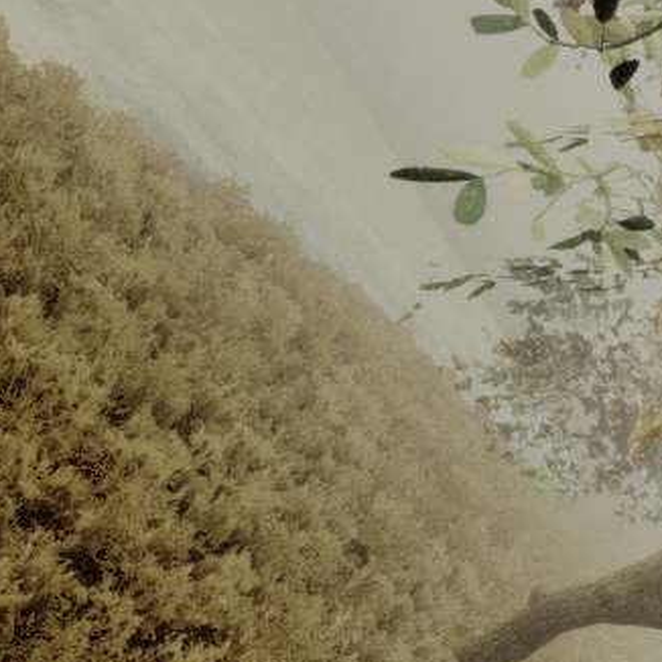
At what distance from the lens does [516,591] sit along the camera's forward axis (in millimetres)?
8163

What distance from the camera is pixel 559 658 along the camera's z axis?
766 centimetres

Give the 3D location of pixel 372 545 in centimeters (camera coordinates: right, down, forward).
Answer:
(46, 229, 666)

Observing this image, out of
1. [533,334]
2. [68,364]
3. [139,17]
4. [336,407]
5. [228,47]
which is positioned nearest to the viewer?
[68,364]

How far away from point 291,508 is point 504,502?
6.06 metres

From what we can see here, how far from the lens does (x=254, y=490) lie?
17.2 feet

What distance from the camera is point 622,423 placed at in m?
8.59

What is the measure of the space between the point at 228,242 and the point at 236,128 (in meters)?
6.69

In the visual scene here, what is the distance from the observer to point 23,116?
679 cm

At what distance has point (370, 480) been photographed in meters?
6.98

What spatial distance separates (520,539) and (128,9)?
13607mm

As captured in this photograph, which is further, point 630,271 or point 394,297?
point 394,297

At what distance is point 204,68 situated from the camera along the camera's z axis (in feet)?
57.2

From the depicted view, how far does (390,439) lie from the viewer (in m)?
8.98

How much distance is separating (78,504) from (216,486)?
3.98 feet

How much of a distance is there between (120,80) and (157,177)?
3742 mm

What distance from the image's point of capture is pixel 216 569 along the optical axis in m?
4.84

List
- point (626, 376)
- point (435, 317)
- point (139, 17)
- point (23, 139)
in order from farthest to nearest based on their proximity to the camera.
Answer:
1. point (435, 317)
2. point (139, 17)
3. point (626, 376)
4. point (23, 139)

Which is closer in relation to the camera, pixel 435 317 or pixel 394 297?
pixel 394 297

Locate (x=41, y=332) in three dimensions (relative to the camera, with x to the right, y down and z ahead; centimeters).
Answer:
(-183, 4, 452)

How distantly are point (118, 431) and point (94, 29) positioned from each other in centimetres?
948

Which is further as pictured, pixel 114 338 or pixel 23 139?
pixel 23 139
